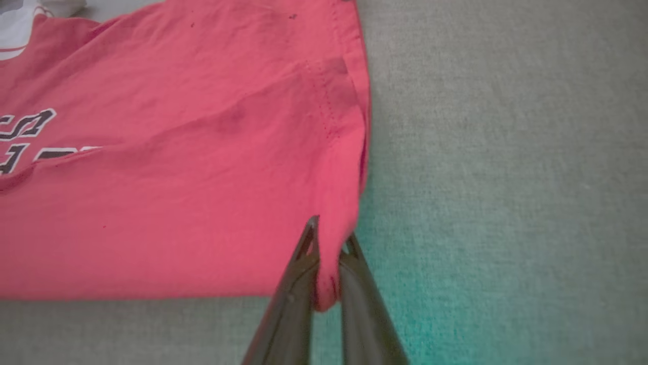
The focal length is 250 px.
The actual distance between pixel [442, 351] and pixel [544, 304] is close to 4.8 cm.
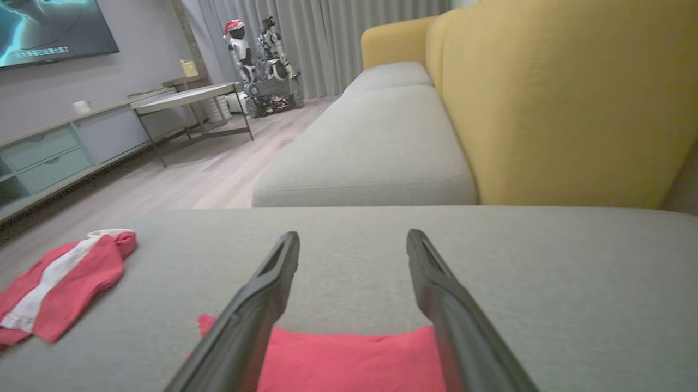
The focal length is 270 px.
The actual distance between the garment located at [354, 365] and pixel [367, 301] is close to 8.5 cm.
